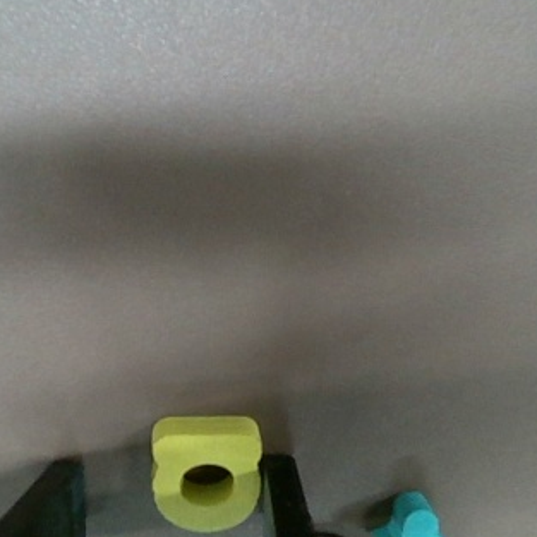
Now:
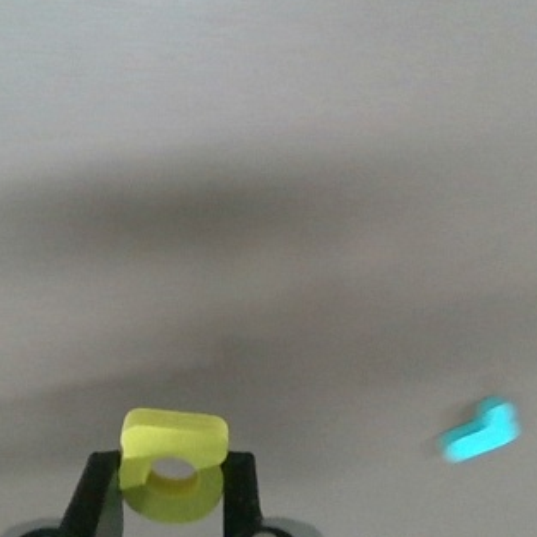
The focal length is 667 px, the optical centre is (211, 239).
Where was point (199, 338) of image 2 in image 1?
out of view
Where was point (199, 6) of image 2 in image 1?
out of view
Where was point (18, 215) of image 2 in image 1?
out of view
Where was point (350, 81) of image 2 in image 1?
out of view
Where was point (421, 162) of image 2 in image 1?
[280, 125]
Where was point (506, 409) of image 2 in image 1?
[433, 514]
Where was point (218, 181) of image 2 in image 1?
out of view
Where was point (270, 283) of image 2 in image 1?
[42, 323]
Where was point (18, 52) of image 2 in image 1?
out of view
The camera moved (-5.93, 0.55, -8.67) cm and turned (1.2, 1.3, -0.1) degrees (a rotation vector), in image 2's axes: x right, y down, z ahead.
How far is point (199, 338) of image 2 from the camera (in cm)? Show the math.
Same point in image 1: out of view, so can't triangulate
Estimated depth: about 22.9 cm
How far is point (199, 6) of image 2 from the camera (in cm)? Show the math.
Same point in image 1: out of view, so can't triangulate
Estimated depth: about 20.6 cm
